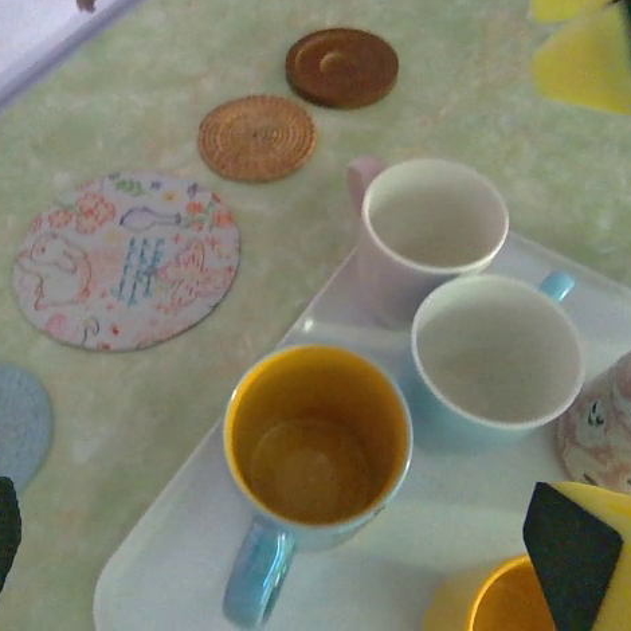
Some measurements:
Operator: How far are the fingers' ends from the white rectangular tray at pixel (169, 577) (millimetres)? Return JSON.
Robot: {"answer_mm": 255}
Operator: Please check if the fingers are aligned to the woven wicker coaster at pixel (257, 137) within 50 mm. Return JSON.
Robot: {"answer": true}
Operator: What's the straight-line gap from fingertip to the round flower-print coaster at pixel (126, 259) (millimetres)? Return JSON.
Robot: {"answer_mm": 352}
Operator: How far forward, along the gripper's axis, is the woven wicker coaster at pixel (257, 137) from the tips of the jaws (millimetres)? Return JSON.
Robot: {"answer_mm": 421}
